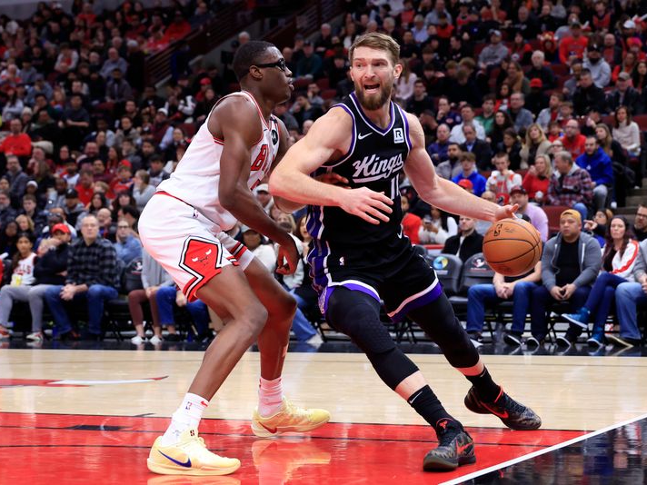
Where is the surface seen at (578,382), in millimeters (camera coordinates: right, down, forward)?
(1593, 878, 6195)

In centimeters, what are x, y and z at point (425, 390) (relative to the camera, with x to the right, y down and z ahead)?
(39, 56, 374)

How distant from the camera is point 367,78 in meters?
3.90

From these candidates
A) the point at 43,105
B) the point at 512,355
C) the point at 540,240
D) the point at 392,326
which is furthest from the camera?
the point at 43,105

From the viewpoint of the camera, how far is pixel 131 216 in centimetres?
1233

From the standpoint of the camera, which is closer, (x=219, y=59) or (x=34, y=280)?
(x=34, y=280)

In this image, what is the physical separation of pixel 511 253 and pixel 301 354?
458 cm

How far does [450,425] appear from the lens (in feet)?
12.0

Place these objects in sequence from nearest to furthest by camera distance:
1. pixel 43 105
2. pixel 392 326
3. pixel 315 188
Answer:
1. pixel 315 188
2. pixel 392 326
3. pixel 43 105

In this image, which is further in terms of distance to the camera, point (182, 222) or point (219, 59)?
point (219, 59)

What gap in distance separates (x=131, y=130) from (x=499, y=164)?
808 cm

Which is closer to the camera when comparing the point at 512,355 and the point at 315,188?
the point at 315,188

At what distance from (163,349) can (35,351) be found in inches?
51.6

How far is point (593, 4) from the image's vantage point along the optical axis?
15.4 m

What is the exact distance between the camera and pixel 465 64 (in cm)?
1504

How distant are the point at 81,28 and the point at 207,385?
20.3 metres

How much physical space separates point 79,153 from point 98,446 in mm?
14445

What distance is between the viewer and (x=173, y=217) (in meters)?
4.13

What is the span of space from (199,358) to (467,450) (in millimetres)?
5300

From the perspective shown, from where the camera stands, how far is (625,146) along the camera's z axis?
40.6ft

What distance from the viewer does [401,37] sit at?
1709cm

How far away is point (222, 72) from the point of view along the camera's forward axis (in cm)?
2092

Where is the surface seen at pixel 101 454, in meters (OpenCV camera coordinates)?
(-0.88, 0.84, 3.97)
